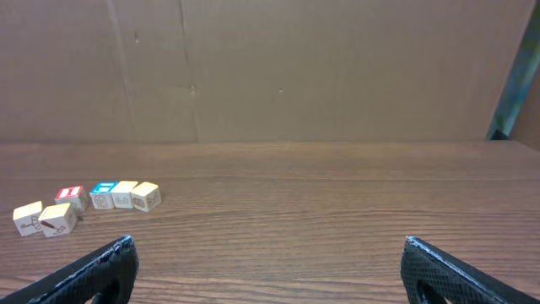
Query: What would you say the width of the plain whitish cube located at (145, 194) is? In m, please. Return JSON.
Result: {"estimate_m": 0.039}
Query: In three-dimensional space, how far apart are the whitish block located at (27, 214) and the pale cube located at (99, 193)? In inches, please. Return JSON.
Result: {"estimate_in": 3.4}
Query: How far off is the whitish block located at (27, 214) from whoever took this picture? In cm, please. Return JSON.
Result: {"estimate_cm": 36.2}
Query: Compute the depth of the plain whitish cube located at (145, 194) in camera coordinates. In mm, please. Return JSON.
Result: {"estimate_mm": 402}
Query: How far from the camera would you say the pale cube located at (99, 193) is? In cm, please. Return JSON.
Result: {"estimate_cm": 40.7}
